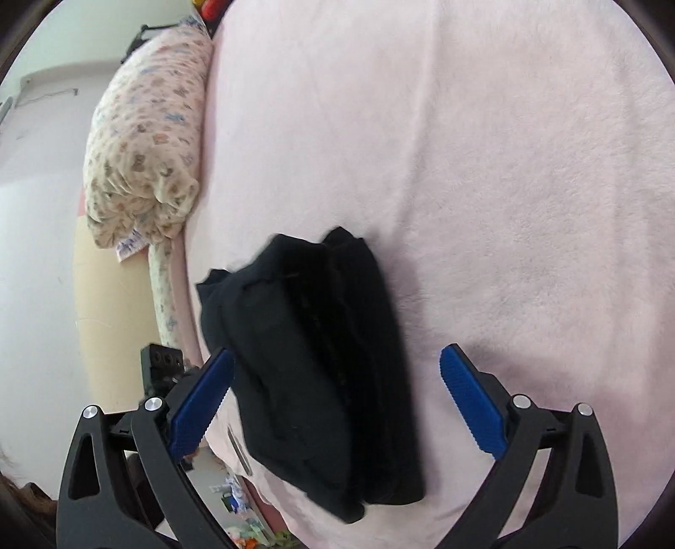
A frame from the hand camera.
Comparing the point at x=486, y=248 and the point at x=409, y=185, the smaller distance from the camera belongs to the point at x=486, y=248.
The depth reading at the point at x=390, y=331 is 14.3 centimeters.
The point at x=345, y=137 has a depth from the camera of 16.1 centimeters.
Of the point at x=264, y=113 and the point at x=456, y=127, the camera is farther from the point at x=264, y=113.
